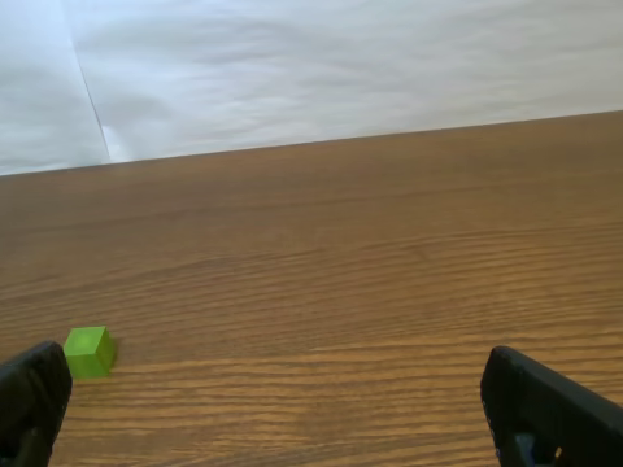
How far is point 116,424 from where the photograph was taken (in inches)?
10.44

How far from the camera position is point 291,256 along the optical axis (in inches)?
15.85

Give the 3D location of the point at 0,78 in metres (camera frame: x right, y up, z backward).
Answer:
(-0.411, 0.206, -0.525)

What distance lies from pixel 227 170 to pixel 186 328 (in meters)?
0.28

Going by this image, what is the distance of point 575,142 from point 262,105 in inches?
16.24

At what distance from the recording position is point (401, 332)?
12.69 inches

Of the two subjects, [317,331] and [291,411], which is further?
[317,331]

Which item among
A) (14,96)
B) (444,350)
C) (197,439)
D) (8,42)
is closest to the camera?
(197,439)

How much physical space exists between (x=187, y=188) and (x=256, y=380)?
307 millimetres

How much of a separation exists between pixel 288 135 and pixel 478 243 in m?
0.32

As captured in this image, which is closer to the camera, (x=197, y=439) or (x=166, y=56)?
(x=197, y=439)

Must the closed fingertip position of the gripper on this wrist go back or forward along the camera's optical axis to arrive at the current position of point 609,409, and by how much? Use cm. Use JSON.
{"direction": "back", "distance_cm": 2.8}

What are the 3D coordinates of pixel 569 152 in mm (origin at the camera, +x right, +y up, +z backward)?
(318, 101, -552)

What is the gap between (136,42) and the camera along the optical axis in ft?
1.71

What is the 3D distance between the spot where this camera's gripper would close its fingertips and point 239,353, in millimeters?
226

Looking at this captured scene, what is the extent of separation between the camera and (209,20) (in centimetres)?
51.8

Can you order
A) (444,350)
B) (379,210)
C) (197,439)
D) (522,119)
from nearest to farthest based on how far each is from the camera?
(197,439)
(444,350)
(379,210)
(522,119)

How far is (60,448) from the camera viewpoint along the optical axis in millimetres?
252

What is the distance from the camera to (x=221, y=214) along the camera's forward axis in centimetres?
47.0

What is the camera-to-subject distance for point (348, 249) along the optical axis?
16.09 inches

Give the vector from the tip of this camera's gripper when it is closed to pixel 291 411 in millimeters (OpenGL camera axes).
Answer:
(-5, -85, -174)

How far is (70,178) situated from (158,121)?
14.8cm

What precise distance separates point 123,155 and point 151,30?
0.597 feet

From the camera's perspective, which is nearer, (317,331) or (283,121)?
(317,331)

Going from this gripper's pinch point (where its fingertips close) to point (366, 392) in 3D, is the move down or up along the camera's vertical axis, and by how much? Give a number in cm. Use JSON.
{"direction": "down", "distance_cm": 7.5}

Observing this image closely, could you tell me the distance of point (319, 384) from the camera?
0.29 meters

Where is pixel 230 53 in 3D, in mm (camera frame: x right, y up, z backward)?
(-106, 233, -544)
